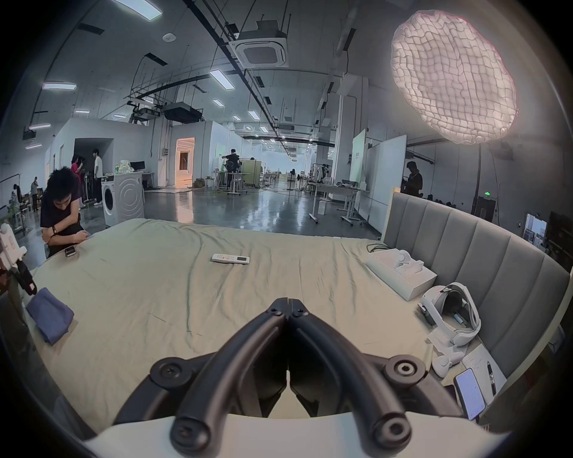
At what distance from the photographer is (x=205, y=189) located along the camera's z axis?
5.892 meters

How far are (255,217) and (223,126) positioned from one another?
5673 millimetres

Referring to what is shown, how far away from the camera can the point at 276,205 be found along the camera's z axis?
4.395 metres

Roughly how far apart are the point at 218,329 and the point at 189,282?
0.741ft

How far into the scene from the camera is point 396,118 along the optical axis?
15.702ft

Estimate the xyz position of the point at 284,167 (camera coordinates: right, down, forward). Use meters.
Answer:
(-0.098, -2.541, 6.726)

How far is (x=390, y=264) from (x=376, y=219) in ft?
9.313

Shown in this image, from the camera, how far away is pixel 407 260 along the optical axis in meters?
0.573

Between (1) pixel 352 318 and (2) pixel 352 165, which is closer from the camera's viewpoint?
(1) pixel 352 318

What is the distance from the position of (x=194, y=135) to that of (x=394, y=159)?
24.150 feet

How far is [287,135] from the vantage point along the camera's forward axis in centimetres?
669.1

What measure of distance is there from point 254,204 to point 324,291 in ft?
13.308

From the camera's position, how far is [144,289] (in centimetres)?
40.7

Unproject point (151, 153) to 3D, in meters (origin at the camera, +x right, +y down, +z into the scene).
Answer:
(-5.791, -3.245, 5.271)

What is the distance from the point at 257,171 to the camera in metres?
6.491

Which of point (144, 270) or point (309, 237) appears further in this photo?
point (309, 237)

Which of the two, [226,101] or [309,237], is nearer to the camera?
[309,237]

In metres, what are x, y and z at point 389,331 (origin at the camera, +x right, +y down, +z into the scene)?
(0.290, 0.291, 0.368)

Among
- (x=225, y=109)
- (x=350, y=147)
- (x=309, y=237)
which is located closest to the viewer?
(x=309, y=237)

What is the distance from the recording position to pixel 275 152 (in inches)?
261.02

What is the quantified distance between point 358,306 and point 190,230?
972mm

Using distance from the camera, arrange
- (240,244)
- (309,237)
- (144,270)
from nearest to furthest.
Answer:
(144,270), (240,244), (309,237)

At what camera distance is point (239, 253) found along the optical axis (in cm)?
74.9
